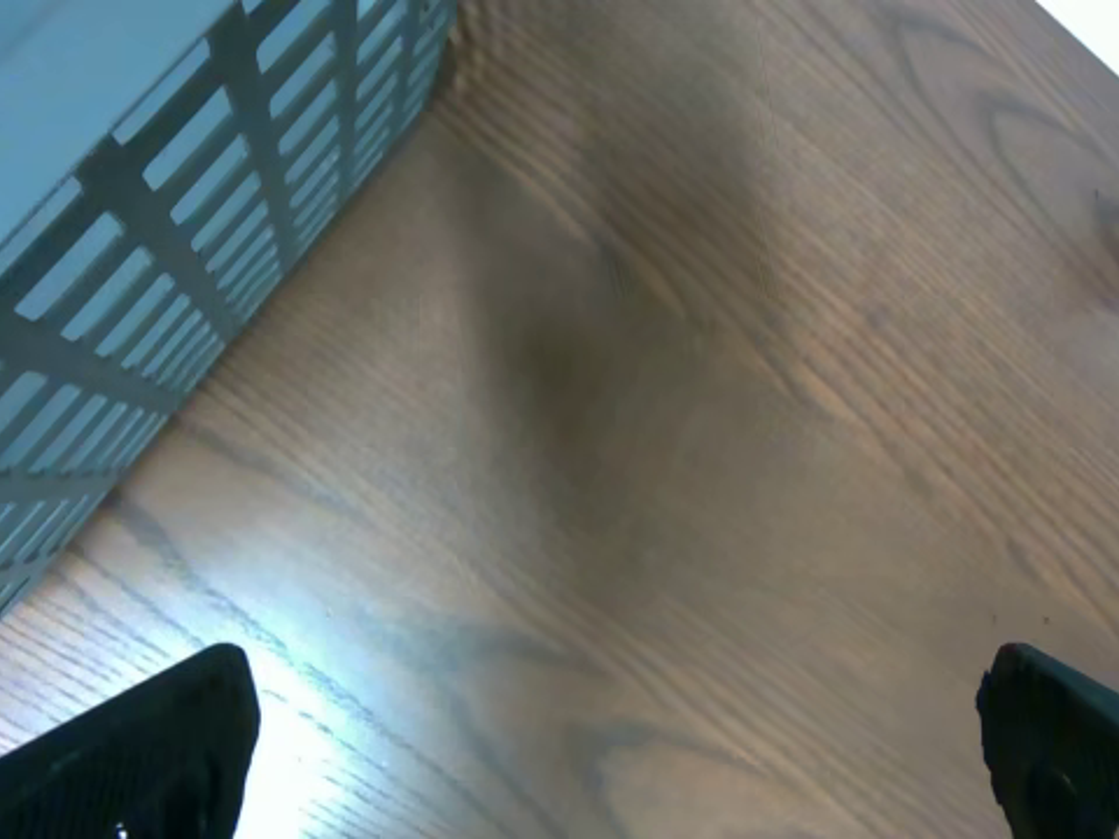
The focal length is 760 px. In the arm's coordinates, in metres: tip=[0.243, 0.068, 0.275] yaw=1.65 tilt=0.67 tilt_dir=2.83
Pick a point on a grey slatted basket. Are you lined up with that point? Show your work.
Grey slatted basket: at (17, 404)
Going straight down, the gripper lands at: (437, 576)
Error right in the picture: about -0.114 m
Error up in the picture: about 0.049 m
Picture right, in the arm's axes = (cos(yaw), sin(yaw)) = (cos(1.65), sin(1.65)) = (-0.079, 0.997)
Picture up, in the arm's axes = (-sin(yaw), cos(yaw)) = (-0.997, -0.079)
Move = error right * picture right + error up * picture up = -0.114 * (-0.079, 0.997) + 0.049 * (-0.997, -0.079) = (-0.040, -0.118) m
Goal = tip + move = (0.243, 0.068) + (-0.040, -0.118) = (0.203, -0.050) m
Distance to move = sqrt((-0.040)^2 + (-0.118)^2) = 0.125 m
Lined up (within 0.02 m)? 0.125 >= 0.02, so no
